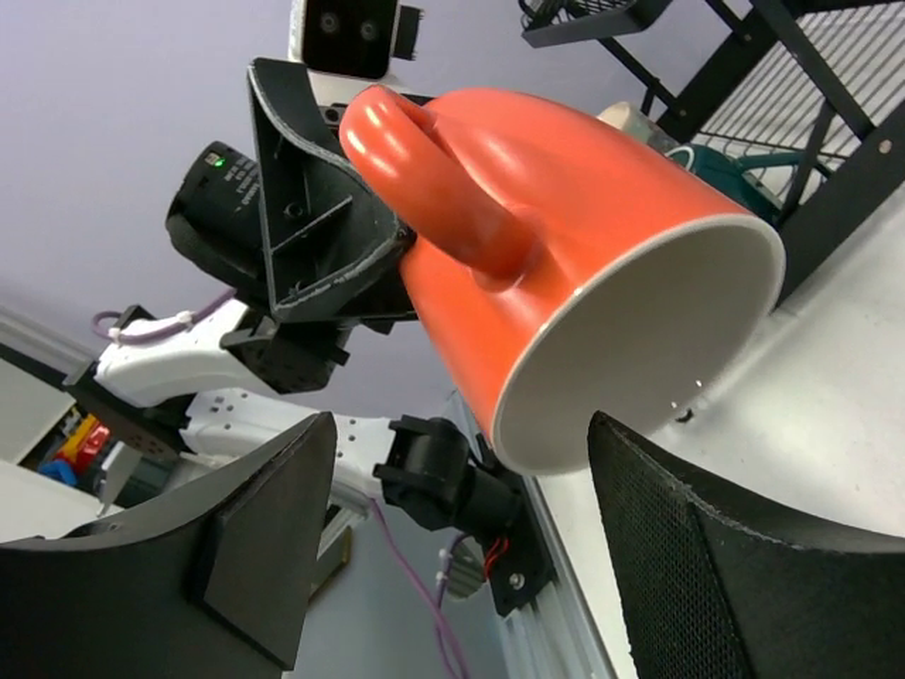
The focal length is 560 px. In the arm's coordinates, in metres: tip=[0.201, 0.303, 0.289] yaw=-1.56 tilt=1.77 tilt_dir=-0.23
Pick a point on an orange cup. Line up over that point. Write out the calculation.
Orange cup: at (583, 279)
Spot straight below the gripper: below the image
Gap right in the image ~ 0.055 m
Gap up in the image ~ -0.023 m, after correcting for the viewing angle (in raw pixels, the point is above the landing spot)
Image right, in the arm's axes = (cos(yaw), sin(yaw)) = (cos(-1.56), sin(-1.56)) = (0.011, -1.000)
Image up, in the arm's axes = (-sin(yaw), cos(yaw)) = (1.000, 0.011)
Move = gap right * image right + gap up * image up = 0.055 * (0.011, -1.000) + (-0.023) * (1.000, 0.011) = (-0.022, -0.055) m
Goal = tip + move = (0.201, 0.303) + (-0.022, -0.055) = (0.179, 0.248) m
Length of the move = sqrt((-0.022)**2 + (-0.055)**2) = 0.059 m
Lined up to begin with (within 0.02 m)? 0.059 >= 0.02, so no
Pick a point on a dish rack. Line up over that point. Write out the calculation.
Dish rack: at (830, 105)
Spot straight below the gripper: below the image
Gap right in the image ~ 0.179 m
Gap up in the image ~ 0.264 m
Image right, in the arm's axes = (cos(yaw), sin(yaw)) = (cos(-1.56), sin(-1.56)) = (0.011, -1.000)
Image up, in the arm's axes = (-sin(yaw), cos(yaw)) = (1.000, 0.011)
Move = gap right * image right + gap up * image up = 0.179 * (0.011, -1.000) + 0.264 * (1.000, 0.011) = (0.266, -0.176) m
Goal = tip + move = (0.201, 0.303) + (0.266, -0.176) = (0.467, 0.127) m
Length of the move = sqrt(0.266**2 + (-0.176)**2) = 0.319 m
Lined up to begin with (within 0.02 m)? 0.319 >= 0.02, so no
